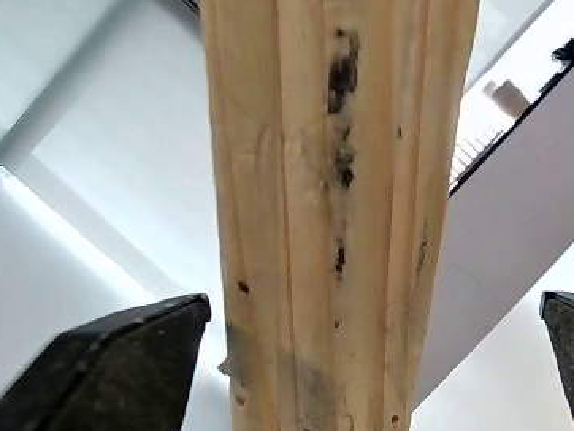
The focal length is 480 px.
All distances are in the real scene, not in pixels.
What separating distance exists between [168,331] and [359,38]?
0.057 meters

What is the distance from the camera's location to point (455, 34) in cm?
7.6

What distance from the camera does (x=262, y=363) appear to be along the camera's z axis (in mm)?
87

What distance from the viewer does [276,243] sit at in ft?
0.262

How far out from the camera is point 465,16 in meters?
0.076

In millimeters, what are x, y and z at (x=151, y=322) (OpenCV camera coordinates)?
(-22, 18, 82)

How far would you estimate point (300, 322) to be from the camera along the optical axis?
8.3 cm

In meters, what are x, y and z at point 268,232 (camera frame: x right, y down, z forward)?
(-0.003, 0.003, 0.079)

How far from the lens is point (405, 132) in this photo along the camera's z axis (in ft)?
0.245

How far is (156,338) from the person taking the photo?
0.267ft

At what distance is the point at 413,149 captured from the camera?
0.248 ft

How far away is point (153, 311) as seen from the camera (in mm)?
87

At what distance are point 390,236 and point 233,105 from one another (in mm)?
31

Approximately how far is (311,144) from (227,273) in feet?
0.087

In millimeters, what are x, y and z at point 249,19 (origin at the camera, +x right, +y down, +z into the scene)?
(-5, -27, 75)

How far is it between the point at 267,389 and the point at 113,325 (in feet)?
0.096

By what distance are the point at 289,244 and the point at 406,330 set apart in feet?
0.087
